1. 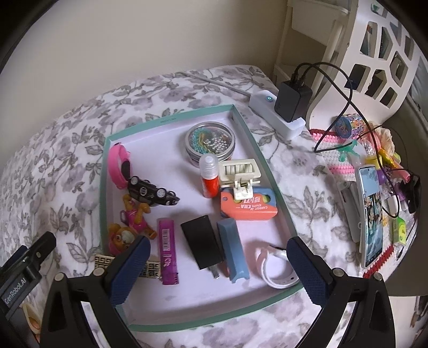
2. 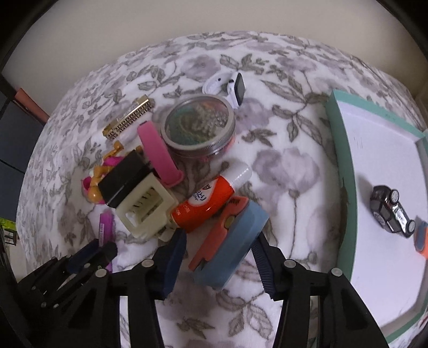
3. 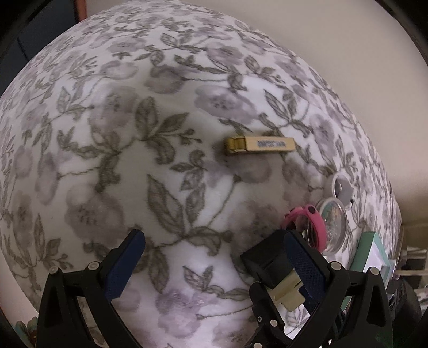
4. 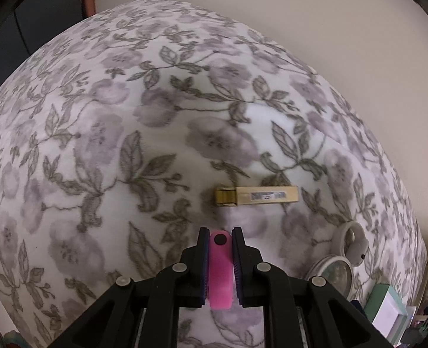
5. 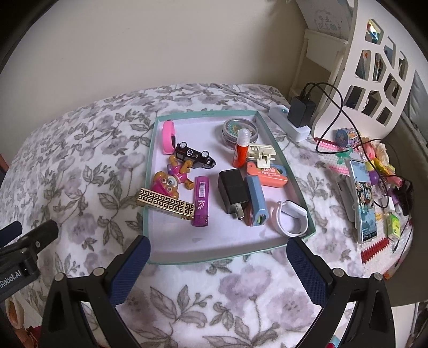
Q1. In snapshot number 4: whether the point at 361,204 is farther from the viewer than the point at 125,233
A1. yep

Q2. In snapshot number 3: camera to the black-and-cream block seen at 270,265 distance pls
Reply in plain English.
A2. Its depth is about 115 mm.

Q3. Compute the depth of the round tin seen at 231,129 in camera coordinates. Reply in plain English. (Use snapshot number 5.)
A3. Looks like 299 mm.

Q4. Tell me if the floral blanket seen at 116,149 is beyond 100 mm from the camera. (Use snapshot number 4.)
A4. yep

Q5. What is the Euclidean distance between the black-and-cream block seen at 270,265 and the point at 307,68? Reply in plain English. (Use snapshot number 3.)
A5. It comes to 389 mm.

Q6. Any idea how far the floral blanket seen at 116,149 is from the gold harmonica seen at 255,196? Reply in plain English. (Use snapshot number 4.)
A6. I get 144 mm.

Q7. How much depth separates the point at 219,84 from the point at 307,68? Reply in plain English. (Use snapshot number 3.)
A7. 67 mm.

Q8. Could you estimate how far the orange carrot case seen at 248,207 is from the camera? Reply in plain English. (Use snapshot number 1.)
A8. Roughly 191 mm from the viewpoint.

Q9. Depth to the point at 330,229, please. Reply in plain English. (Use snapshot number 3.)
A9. It's about 155 mm away.

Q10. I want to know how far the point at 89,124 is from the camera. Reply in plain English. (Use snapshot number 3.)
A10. I'd estimate 140 mm.

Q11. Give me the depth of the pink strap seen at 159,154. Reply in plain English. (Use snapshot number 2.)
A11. Looks like 120 mm.

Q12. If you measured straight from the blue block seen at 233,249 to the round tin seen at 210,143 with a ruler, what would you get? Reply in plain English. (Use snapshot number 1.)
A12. Roughly 143 mm.

